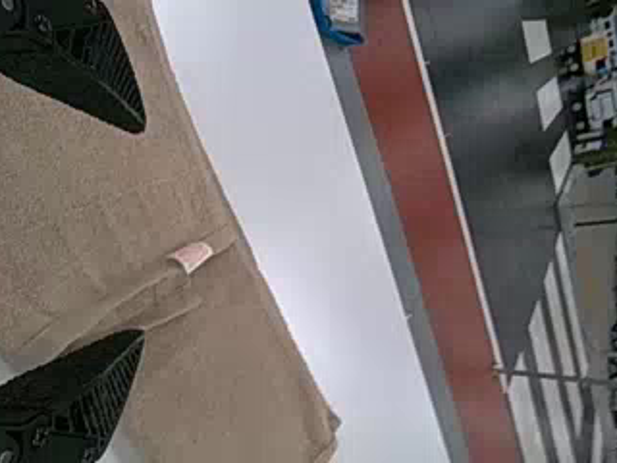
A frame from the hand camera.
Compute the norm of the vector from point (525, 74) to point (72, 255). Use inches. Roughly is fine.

approx 239 in

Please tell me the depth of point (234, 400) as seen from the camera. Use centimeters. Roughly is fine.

35 cm or so.

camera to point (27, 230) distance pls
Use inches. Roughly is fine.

Estimated at 10 in.

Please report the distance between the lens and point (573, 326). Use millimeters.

Roughly 5627 mm.

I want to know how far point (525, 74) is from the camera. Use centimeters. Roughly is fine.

Looks like 521 cm.

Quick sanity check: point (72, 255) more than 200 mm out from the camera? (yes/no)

yes

